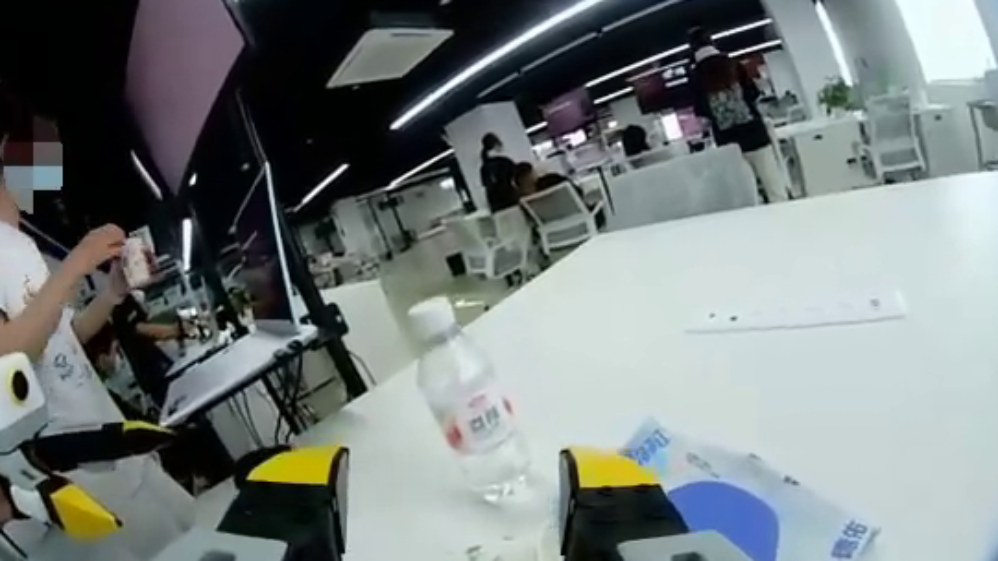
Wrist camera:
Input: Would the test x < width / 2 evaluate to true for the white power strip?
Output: no
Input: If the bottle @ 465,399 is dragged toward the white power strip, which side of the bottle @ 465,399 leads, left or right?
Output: right
